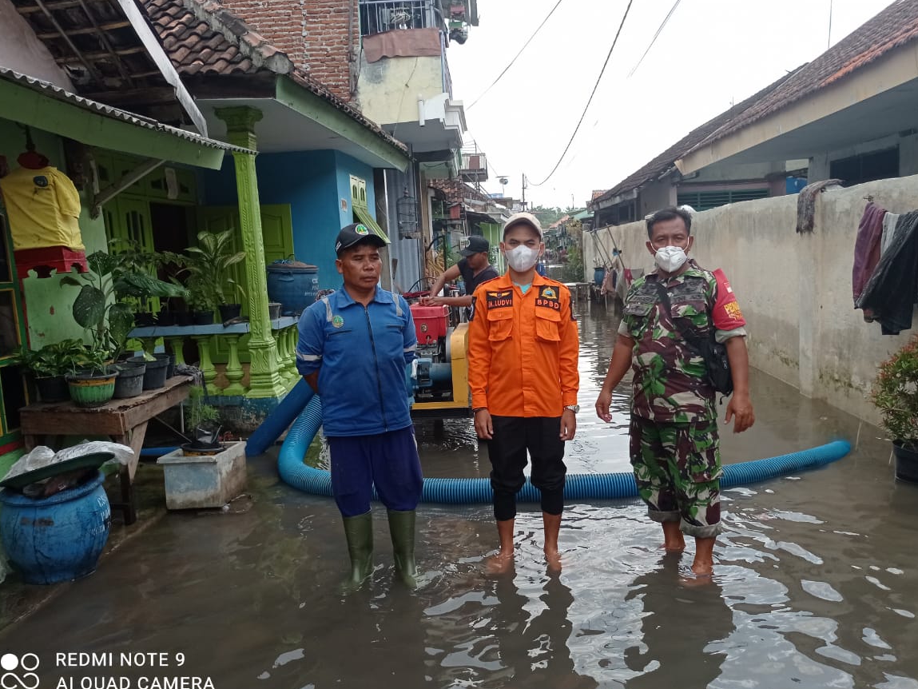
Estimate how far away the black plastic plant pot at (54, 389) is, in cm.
471.9
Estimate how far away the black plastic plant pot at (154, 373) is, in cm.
525.8
